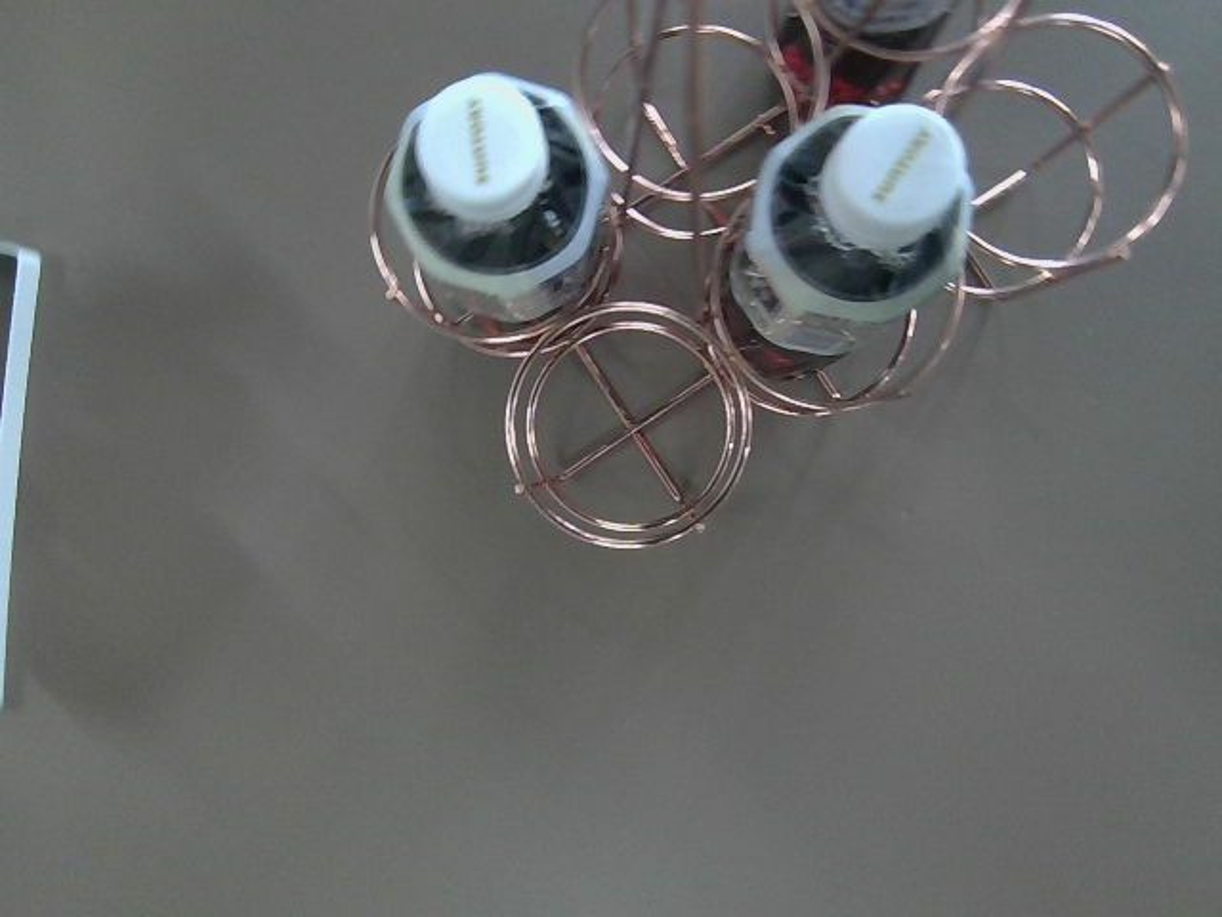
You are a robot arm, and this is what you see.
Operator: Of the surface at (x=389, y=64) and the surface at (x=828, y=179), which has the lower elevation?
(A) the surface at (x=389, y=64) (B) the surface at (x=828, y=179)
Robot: (A) the surface at (x=389, y=64)
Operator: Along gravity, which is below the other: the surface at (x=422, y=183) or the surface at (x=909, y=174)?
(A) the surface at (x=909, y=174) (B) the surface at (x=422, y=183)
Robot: (B) the surface at (x=422, y=183)
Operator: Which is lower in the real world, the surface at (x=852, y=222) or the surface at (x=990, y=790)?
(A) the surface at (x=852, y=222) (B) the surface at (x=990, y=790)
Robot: (B) the surface at (x=990, y=790)
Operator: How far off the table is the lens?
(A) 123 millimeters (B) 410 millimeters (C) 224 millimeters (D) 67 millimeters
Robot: (B) 410 millimeters
